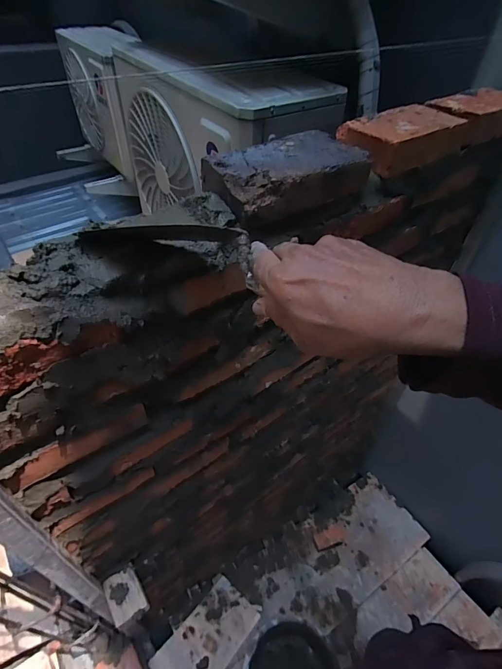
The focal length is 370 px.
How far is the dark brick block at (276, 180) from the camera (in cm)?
43.9
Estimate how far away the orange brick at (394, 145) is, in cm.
54.0
